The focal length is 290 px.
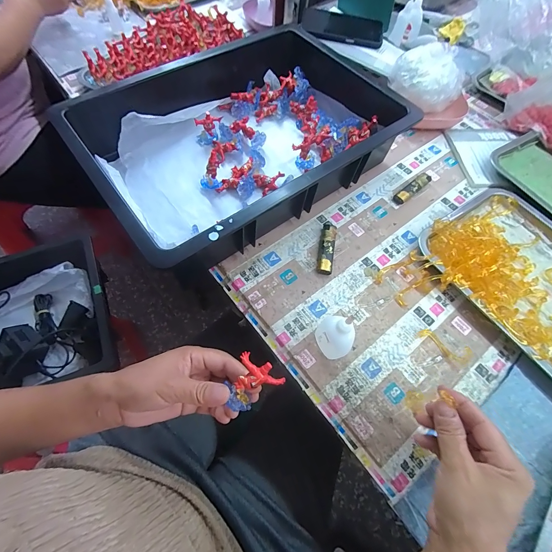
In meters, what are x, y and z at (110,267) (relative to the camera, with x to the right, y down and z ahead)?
(-0.678, -0.034, 1.181)

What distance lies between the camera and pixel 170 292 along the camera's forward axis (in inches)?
45.25

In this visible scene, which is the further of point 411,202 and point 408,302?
point 411,202

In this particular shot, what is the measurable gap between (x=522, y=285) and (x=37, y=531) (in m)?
0.574

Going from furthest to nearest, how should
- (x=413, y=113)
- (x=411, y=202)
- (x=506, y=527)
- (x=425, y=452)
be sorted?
(x=411, y=202) → (x=413, y=113) → (x=425, y=452) → (x=506, y=527)

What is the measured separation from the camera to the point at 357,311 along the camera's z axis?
0.395 metres

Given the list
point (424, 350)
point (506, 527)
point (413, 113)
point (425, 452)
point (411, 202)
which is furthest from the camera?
point (411, 202)

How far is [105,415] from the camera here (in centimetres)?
27.6

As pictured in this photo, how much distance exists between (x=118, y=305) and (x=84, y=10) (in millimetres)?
904

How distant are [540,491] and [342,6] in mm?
860

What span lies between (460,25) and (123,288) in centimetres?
128.6

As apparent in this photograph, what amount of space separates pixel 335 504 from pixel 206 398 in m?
0.859

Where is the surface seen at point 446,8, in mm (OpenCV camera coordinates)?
(435, -684, 777)

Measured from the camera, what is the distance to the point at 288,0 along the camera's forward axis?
60.7 cm

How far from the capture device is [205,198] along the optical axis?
0.459 m

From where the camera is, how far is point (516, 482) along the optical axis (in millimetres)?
238

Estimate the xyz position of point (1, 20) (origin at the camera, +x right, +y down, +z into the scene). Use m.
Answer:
(-0.595, -0.552, 0.621)

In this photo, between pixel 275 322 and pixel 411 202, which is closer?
pixel 275 322

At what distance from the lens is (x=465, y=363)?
373 millimetres

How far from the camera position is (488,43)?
64.8 centimetres

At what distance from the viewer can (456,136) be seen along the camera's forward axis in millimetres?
566

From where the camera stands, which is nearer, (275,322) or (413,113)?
(275,322)

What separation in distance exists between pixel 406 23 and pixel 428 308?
643 millimetres
